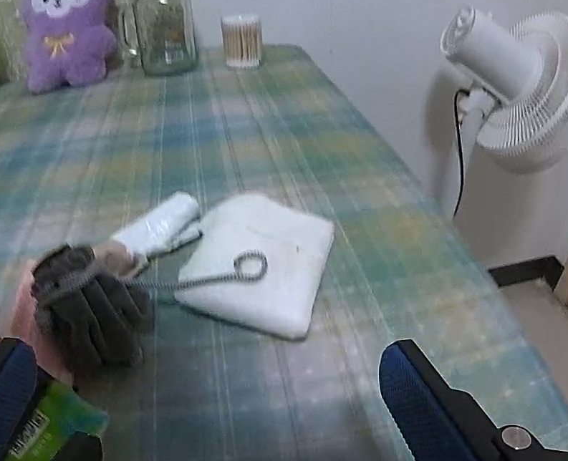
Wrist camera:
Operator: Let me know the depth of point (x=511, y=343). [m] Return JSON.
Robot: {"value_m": 0.218}
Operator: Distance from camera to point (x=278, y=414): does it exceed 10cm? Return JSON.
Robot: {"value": true}
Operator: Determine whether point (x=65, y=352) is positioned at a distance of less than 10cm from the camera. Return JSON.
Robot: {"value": false}
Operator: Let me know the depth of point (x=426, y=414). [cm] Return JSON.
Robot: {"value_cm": 8.8}
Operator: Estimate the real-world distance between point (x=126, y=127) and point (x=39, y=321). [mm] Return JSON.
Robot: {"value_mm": 300}
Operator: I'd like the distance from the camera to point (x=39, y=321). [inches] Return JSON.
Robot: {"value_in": 7.2}
